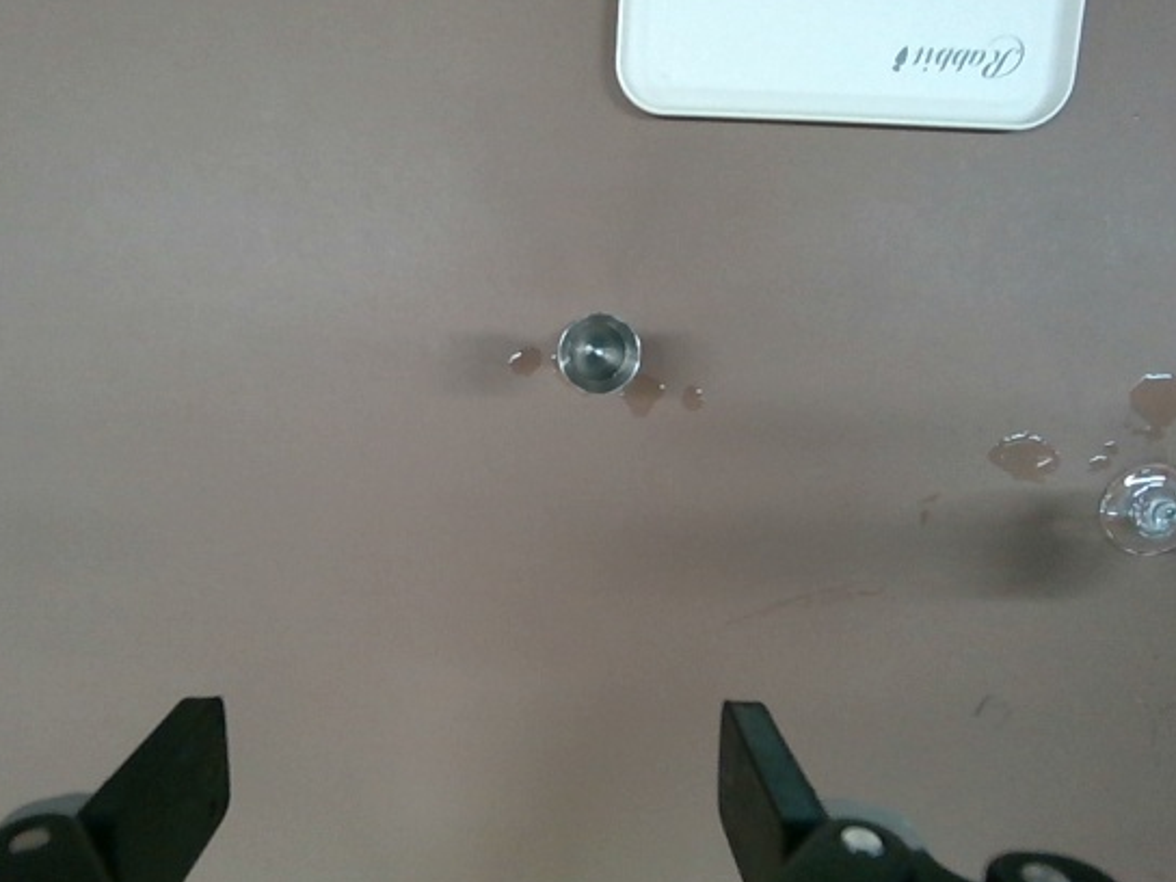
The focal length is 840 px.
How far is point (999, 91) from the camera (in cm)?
56.7
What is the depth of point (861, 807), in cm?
65.2
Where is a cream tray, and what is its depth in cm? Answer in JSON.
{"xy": [852, 91], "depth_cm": 56.9}
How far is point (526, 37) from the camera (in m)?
0.572
